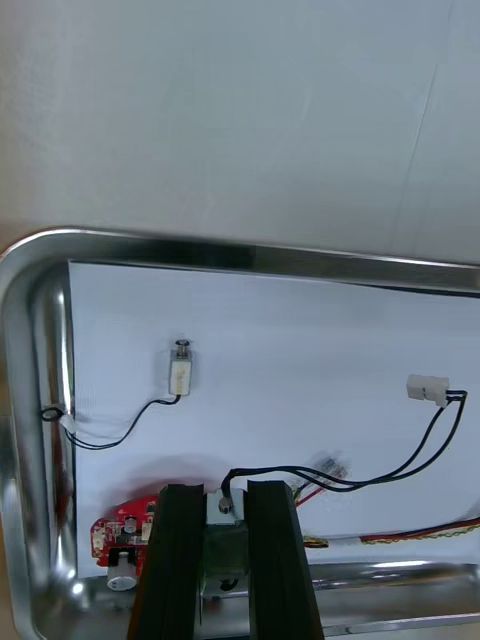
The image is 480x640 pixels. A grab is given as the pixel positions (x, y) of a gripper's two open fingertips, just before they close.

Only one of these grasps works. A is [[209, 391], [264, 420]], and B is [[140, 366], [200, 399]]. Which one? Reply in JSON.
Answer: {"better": "B", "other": "misses"}

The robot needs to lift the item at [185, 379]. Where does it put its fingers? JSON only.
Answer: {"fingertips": [[144, 368], [211, 376]]}

